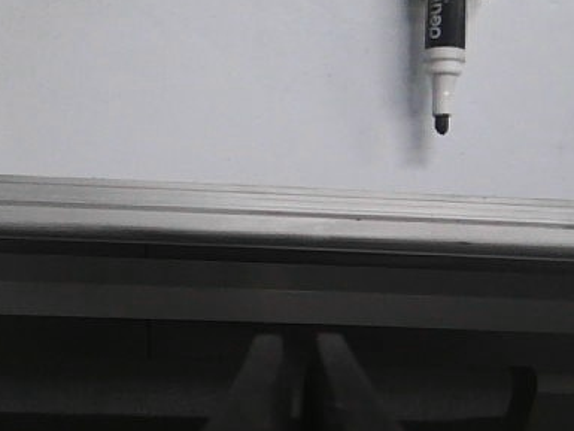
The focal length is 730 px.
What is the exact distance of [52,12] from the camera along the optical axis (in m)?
0.274

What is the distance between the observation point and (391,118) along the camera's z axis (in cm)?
28.0

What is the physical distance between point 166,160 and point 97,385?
0.375 ft

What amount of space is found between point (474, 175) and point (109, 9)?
0.152m

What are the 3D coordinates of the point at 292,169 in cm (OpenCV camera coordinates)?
(0.2, -1.7, 27.5)

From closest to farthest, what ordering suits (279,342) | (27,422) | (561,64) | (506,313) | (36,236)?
(279,342) → (36,236) → (561,64) → (506,313) → (27,422)

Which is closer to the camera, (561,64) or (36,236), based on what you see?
(36,236)

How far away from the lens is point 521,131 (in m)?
0.282

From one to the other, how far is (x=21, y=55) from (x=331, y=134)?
0.118 metres

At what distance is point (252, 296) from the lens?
29.1 cm

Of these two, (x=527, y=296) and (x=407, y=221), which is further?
(x=527, y=296)

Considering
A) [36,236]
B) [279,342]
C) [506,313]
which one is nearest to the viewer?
[279,342]

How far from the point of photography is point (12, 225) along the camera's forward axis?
26.1 centimetres

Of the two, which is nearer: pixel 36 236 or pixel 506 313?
pixel 36 236

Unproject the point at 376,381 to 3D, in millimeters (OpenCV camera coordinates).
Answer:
(44, 80, 362)

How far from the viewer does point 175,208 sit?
10.53 inches

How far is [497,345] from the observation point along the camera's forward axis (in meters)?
0.343

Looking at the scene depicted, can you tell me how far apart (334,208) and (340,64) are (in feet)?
0.183

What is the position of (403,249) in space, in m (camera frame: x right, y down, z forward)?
(0.043, 0.013, 0.271)

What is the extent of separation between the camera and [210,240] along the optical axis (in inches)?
10.48

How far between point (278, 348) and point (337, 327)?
205 millimetres

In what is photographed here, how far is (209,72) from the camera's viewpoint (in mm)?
276
